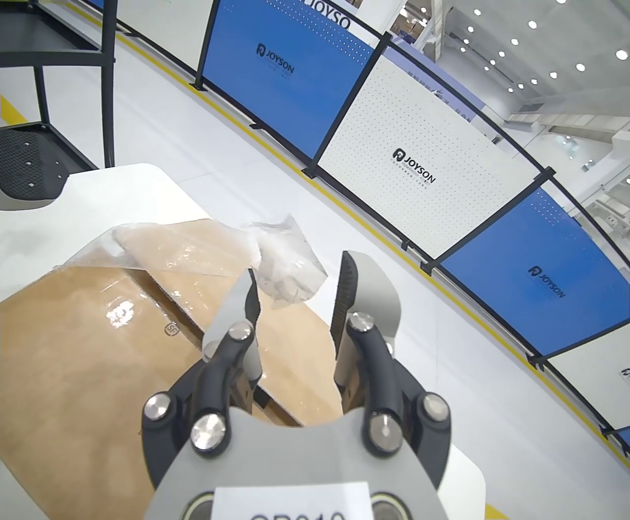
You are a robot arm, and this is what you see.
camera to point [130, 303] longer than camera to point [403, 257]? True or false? False.
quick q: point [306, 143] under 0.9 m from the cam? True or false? False.
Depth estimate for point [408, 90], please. 1.7 m.
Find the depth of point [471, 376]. 1.6 m.
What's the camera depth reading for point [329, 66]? 1.8 m.
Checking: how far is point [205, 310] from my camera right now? 0.2 m.
